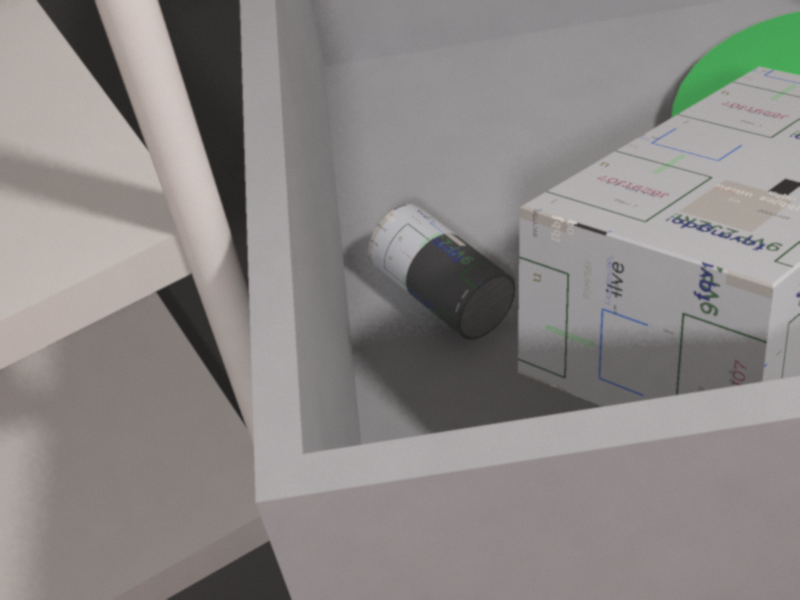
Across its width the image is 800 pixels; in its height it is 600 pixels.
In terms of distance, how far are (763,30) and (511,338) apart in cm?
22.2

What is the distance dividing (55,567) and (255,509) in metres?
0.08

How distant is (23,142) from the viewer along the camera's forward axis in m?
0.45

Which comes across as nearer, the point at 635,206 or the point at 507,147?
the point at 635,206

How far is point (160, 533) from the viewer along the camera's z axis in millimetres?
521

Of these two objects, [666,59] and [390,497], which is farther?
[666,59]

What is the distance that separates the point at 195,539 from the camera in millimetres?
517

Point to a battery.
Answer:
(442, 271)

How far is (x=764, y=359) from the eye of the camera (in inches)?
16.22

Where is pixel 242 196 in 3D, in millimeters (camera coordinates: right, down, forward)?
(-78, -51, 669)

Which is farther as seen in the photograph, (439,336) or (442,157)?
(442,157)

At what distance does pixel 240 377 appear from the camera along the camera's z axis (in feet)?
1.50

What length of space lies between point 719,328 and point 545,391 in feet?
0.49

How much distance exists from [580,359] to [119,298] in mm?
157

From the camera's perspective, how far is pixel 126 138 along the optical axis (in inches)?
17.46

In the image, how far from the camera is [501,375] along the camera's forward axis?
1.862ft

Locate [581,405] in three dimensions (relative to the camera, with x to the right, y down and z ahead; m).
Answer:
(0.074, 0.043, 0.552)

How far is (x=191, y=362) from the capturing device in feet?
1.89
